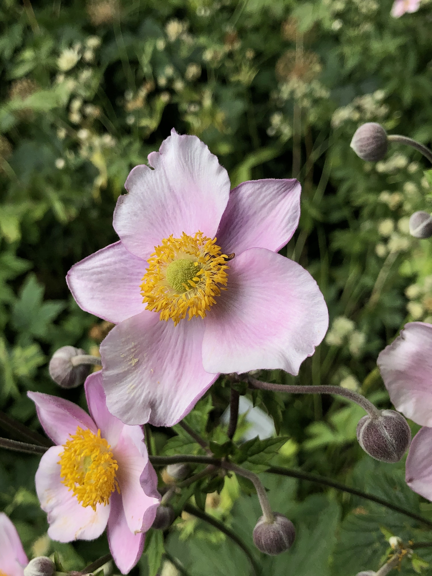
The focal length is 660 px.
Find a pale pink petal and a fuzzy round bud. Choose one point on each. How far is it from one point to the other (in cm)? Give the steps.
Pale pink petal: pixel (171, 195), depth ~ 17.0 cm
Fuzzy round bud: pixel (384, 436), depth ~ 15.8 cm
Gap across the image ~ 7.8 cm
Depth gap = 17.0 - 15.8 = 1.2 cm
Distance = sqrt(gap across the image**2 + depth gap**2) = sqrt(7.8**2 + 1.2**2) = 7.9 cm
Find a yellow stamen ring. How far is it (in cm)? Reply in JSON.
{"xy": [184, 276], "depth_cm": 16.6}
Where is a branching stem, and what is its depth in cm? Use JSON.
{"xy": [317, 391], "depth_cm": 15.6}
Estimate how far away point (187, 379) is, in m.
0.163
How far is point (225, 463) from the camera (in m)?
0.181
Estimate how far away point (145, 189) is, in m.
0.171
